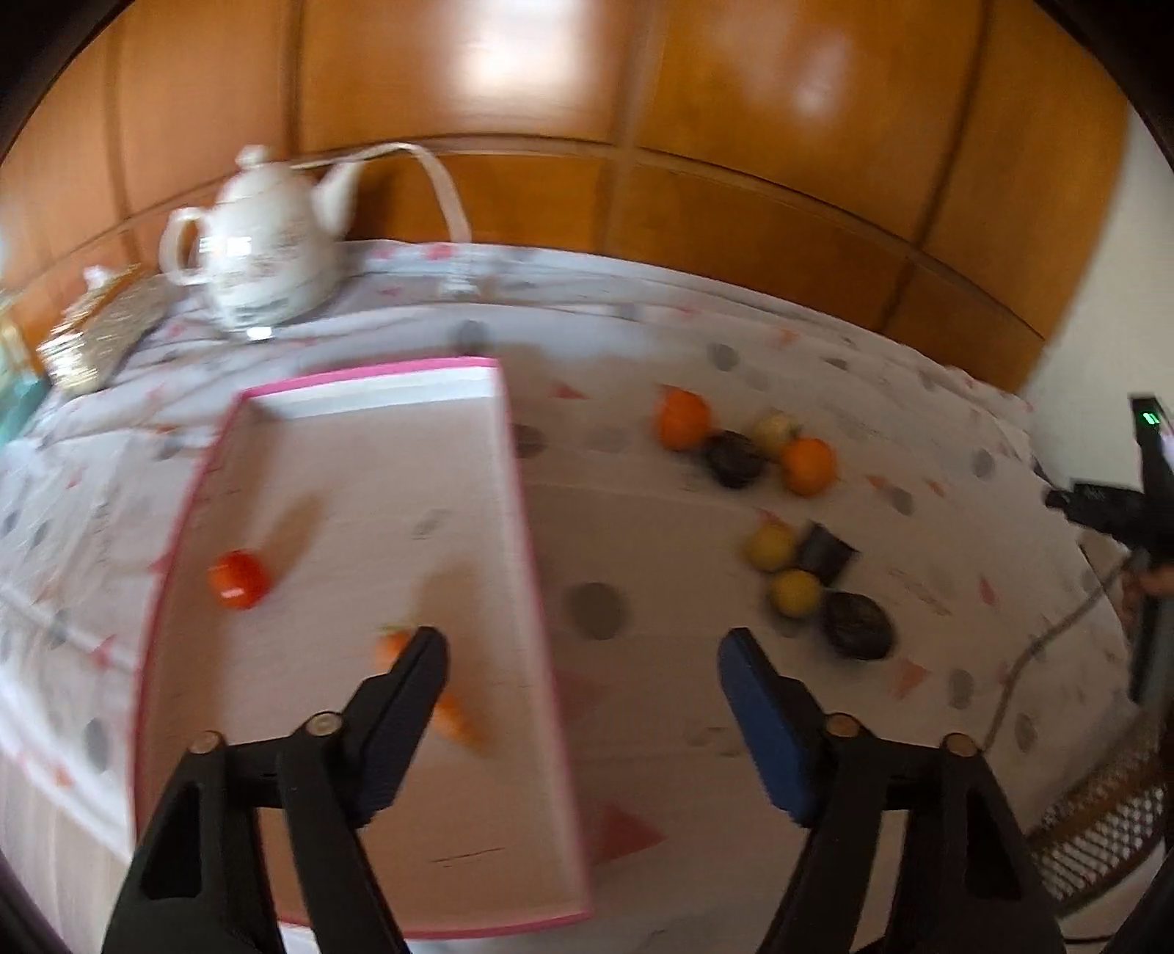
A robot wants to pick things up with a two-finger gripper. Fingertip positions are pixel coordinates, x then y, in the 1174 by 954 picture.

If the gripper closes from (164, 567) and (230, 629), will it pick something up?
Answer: No

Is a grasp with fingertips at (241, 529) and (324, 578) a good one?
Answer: No

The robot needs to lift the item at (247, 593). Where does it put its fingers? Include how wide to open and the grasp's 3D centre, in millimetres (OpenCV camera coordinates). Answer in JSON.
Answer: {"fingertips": [[217, 622], [280, 558]], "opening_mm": 50, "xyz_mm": [-168, 40, 178]}

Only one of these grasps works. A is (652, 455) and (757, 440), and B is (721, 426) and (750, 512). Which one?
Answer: B

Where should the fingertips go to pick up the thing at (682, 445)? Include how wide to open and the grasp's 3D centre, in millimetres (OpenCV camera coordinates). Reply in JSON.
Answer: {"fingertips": [[652, 415], [768, 479]], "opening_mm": 90, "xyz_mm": [84, -43, 292]}

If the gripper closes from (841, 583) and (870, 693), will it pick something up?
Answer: No

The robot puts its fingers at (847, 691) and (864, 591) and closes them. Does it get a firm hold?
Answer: Yes

